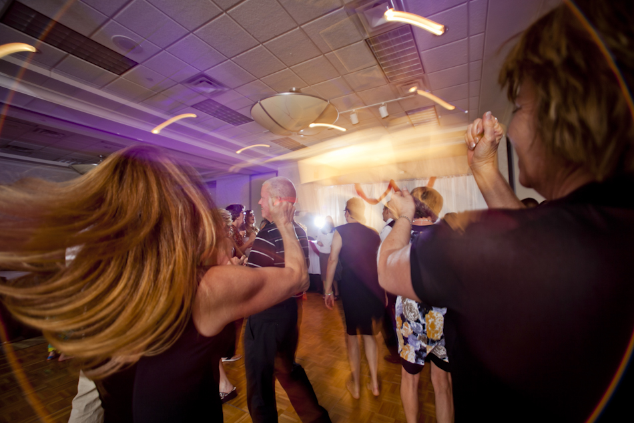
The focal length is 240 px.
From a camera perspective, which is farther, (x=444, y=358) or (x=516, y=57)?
(x=444, y=358)

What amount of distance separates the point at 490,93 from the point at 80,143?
26.3 ft

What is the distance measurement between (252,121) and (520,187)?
5.21 m

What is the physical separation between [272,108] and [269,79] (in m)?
0.97

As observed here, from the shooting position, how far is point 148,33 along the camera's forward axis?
8.40 feet

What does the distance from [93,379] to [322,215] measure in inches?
269

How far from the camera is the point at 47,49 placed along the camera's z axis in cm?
275

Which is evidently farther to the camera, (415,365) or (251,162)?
(251,162)

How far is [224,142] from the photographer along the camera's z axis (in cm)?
574

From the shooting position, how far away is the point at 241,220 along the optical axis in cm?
356

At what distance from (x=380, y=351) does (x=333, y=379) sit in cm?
85

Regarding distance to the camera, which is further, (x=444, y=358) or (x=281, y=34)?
(x=281, y=34)

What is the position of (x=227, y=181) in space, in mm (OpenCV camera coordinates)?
(-3237, -1091, 8781)

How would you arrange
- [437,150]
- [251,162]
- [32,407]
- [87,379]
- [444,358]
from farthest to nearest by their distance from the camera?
[251,162] > [437,150] > [32,407] > [444,358] > [87,379]

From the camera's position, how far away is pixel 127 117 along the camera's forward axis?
4309 millimetres

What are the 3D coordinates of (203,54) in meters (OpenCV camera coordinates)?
(-1.35, -1.88, 2.89)

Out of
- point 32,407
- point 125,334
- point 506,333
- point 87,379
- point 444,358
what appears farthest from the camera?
point 32,407

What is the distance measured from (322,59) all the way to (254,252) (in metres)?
2.53

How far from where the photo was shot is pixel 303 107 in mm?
2721

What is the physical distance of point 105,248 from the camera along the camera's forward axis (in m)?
0.59

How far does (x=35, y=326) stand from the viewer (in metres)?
0.56

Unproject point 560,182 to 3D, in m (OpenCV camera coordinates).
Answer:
(0.48, -0.06, 0.48)

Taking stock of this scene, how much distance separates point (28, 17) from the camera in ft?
7.61
